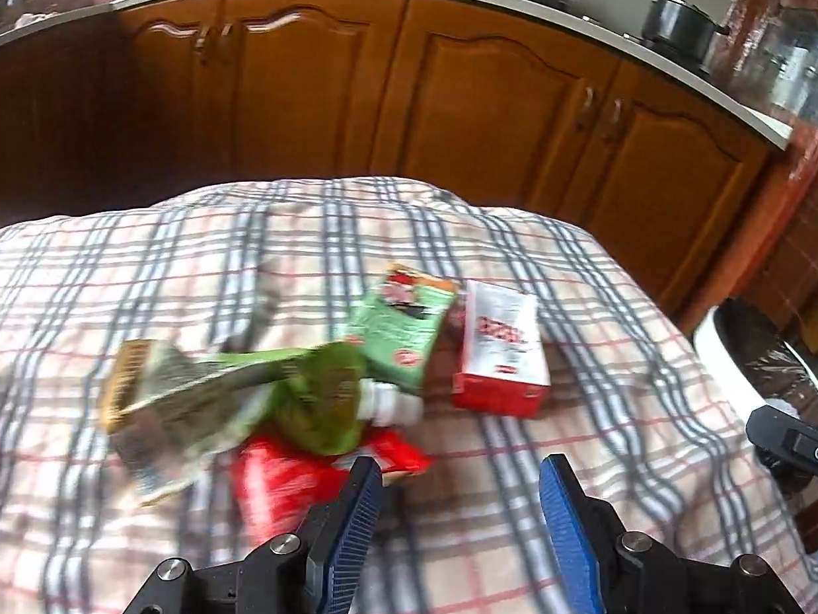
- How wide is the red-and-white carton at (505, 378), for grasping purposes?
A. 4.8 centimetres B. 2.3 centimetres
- A.
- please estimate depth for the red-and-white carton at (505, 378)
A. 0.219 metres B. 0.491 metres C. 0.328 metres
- A.
